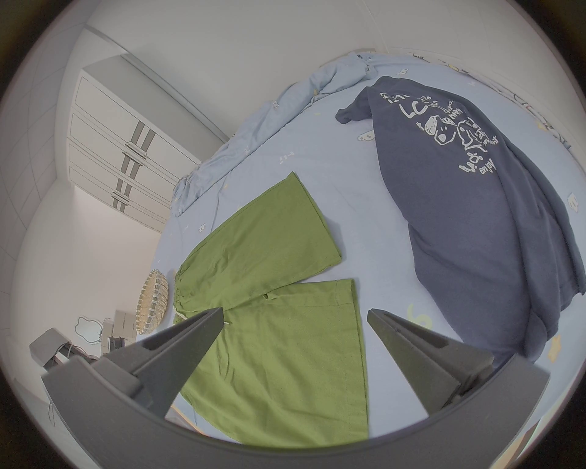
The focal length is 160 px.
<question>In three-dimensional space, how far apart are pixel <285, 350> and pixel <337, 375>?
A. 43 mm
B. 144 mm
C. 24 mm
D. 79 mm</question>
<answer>D.</answer>
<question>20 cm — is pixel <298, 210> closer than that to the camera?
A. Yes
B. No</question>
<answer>B.</answer>
